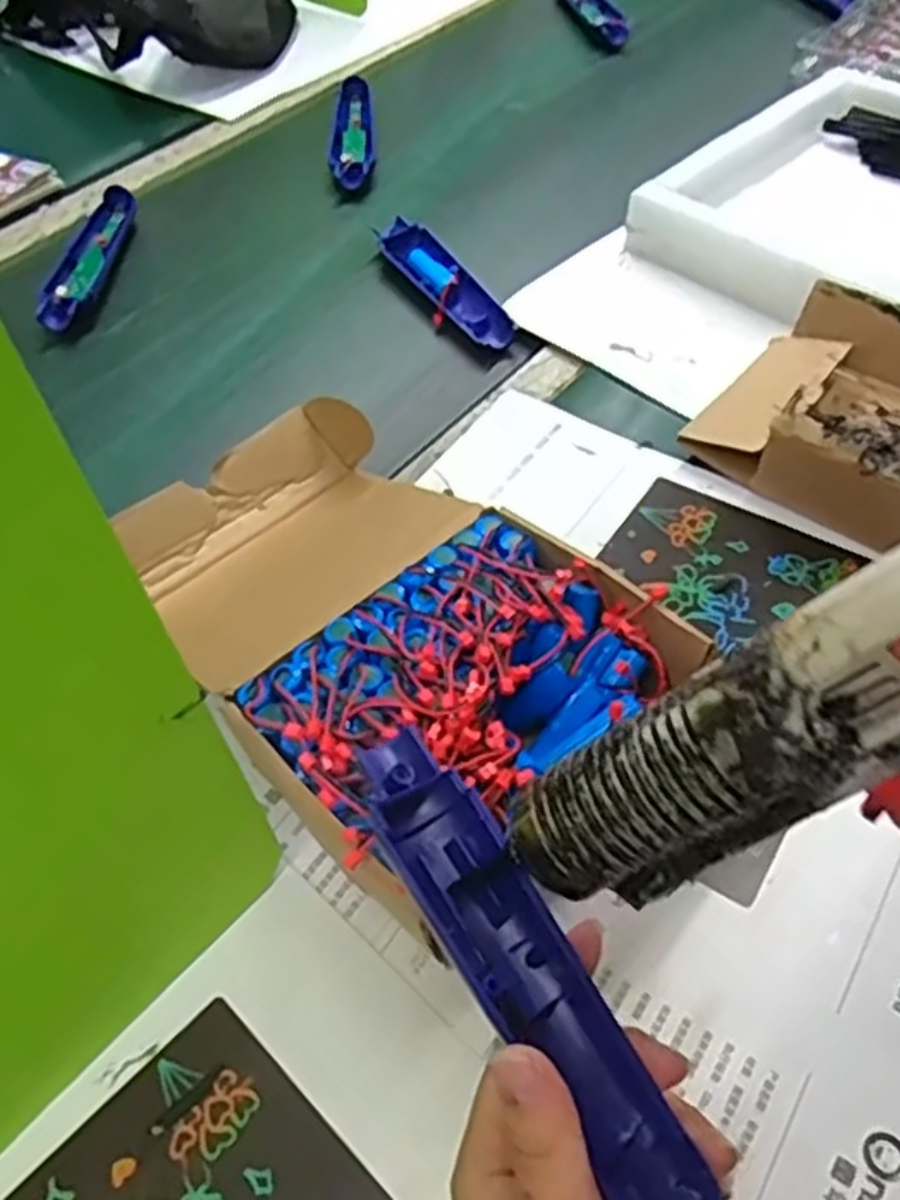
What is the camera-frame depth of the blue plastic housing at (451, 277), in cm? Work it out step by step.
Edges: (387, 227), (503, 351)
True span across the view ≈ 12.4 cm
Apparent span = √((503 − 387)² + (351 − 227)²) = 170 px
Focal length ≈ 940 px
Distance from the camera = focal length × true span / apparent span = 940 × 12.4 / 170 = 68.6 cm
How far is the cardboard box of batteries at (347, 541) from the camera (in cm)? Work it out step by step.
Edges: (114, 518), (710, 652)
True span across the view ≈ 29.8 cm
Apparent span = √((710 − 114)² + (652 − 518)²) = 611 px
Distance from the camera = focal length × true span / apparent span = 940 × 29.8 / 611 = 45.8 cm
